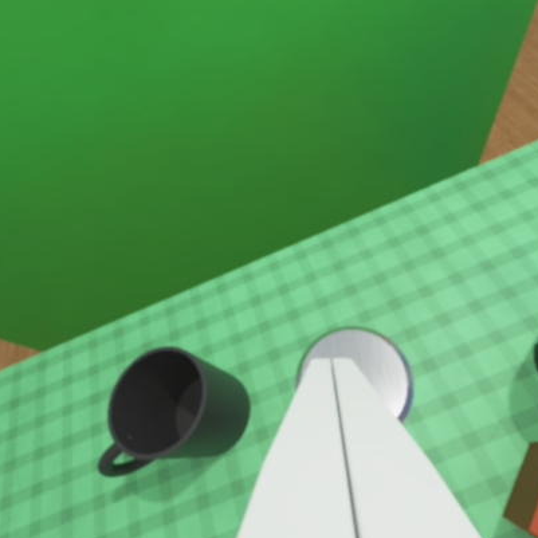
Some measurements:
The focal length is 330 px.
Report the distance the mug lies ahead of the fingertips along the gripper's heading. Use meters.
0.130 m
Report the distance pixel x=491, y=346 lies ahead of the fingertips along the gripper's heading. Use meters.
0.139 m
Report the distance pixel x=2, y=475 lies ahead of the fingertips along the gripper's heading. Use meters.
0.121 m
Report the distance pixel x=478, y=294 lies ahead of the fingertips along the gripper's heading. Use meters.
0.177 m
